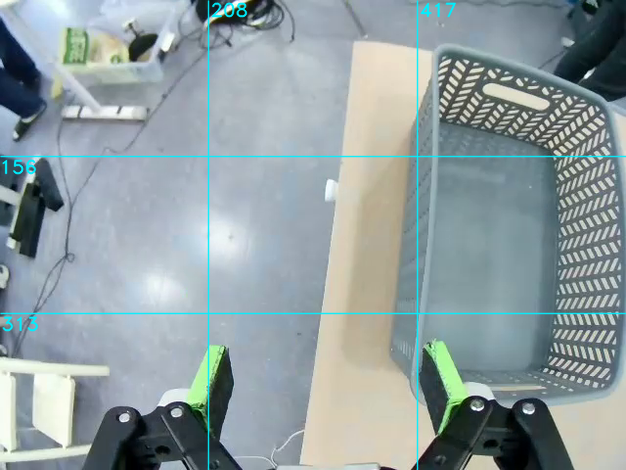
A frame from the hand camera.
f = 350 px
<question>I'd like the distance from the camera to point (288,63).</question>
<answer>Roughly 4.5 feet</answer>
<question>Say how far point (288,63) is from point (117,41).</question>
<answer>Roughly 2.9 feet</answer>
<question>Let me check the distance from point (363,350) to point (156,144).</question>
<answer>Roughly 4.3 feet</answer>
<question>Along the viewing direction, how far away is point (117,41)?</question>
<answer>Roughly 4.5 feet</answer>
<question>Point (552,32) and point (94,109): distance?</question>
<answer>Roughly 8.0 feet</answer>
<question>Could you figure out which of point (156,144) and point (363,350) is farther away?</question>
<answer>Point (156,144)</answer>
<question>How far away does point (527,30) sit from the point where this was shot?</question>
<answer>Roughly 4.8 feet</answer>
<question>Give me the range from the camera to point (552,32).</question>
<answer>Roughly 4.8 feet</answer>
